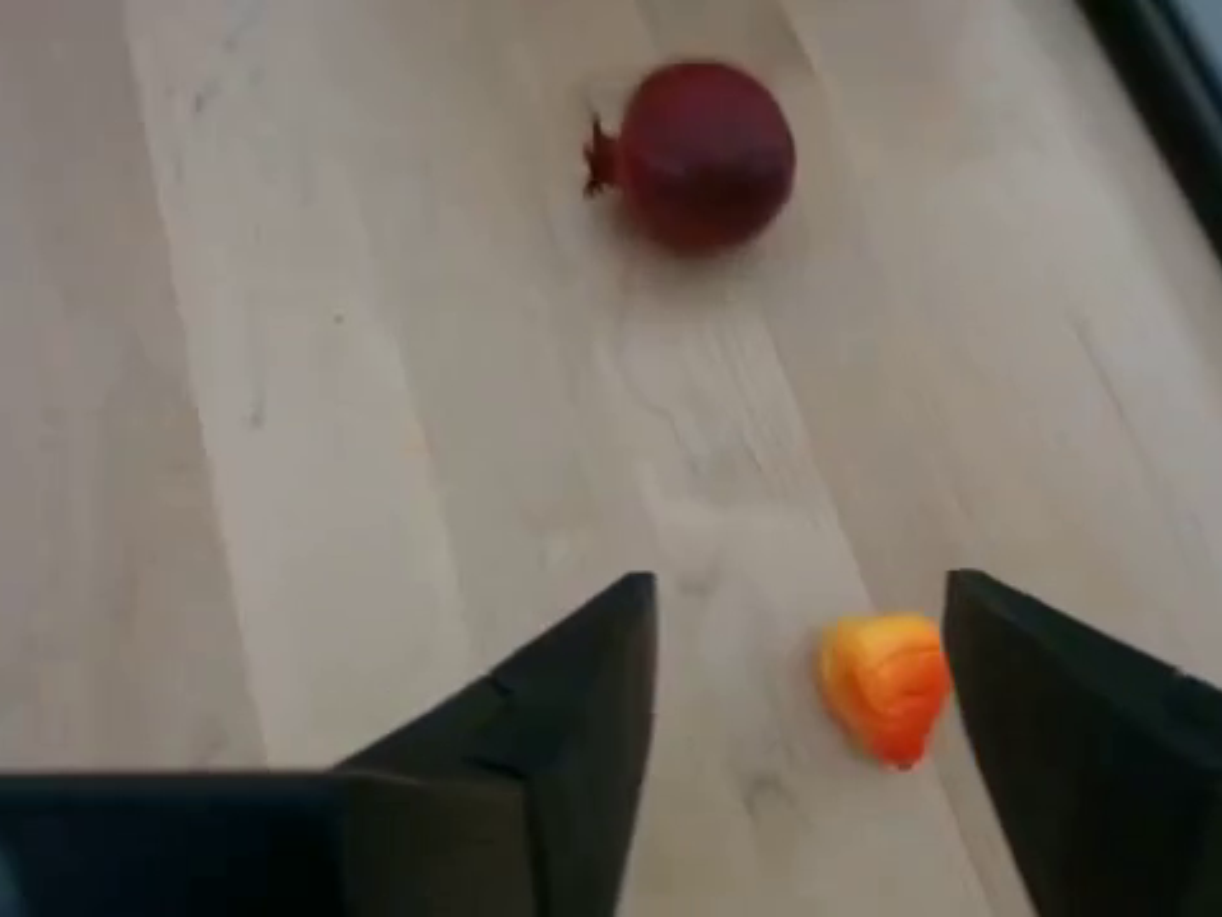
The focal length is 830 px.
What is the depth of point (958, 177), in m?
0.26
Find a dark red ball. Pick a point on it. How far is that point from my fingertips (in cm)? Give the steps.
Where the fingertips would meet: pixel (798, 604), depth ≈ 10.9 cm
Dark red ball: pixel (696, 154), depth ≈ 19.7 cm
Ahead = object depth − fingertip depth = 19.7 − 10.9 = 8.8 cm
Right of the fingertips ≈ -1.6 cm
Down from the fingertips ≈ -9.3 cm
Total distance = √(ahead² + right² + down²) = √(8.8² + (-1.6)² + (-9.3)²) = 12.9 cm
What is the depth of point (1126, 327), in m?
0.26
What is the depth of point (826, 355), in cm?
23.1
